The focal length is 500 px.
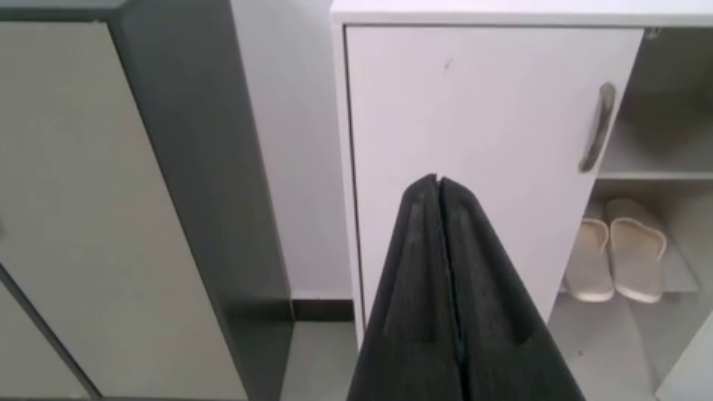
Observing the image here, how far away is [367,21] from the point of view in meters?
0.40

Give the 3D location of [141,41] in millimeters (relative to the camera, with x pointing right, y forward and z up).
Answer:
(-185, 454, 137)

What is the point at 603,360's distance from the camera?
2.707 ft

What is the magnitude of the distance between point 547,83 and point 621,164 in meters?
0.21

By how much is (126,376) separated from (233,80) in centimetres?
47.1

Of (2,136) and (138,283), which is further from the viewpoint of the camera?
(138,283)

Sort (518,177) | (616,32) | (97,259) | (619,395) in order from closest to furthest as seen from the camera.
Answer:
(616,32)
(518,177)
(97,259)
(619,395)

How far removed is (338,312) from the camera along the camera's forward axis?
1.06 meters

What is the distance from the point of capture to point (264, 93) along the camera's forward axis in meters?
0.76

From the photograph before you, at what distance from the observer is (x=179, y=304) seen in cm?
65.1

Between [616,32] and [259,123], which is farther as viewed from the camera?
[259,123]

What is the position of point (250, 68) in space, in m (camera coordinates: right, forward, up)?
(-0.150, 0.734, 0.186)

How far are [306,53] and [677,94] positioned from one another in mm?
526

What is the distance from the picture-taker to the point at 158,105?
1.590 feet

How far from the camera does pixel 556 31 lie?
1.279 ft

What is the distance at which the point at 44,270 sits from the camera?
631 millimetres

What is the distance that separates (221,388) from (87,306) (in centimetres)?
23.5

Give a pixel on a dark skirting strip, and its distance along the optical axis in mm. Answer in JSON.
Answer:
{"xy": [320, 304], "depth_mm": 1053}
